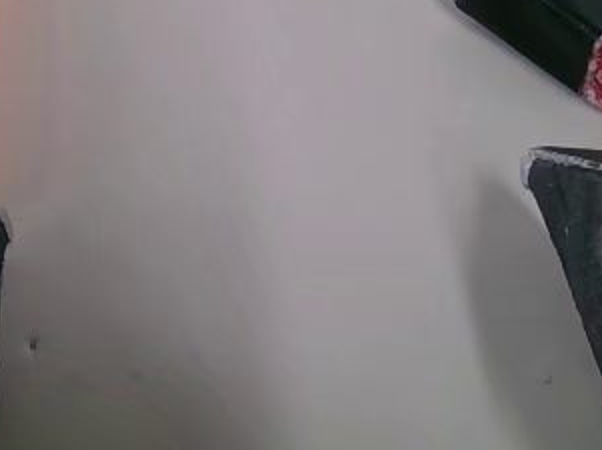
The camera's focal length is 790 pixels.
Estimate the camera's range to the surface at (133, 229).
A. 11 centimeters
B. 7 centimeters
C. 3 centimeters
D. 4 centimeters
A
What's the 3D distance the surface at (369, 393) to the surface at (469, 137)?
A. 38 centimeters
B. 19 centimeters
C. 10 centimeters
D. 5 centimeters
D
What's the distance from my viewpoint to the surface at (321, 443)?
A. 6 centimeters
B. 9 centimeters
B
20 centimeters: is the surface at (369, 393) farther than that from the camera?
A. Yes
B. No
B
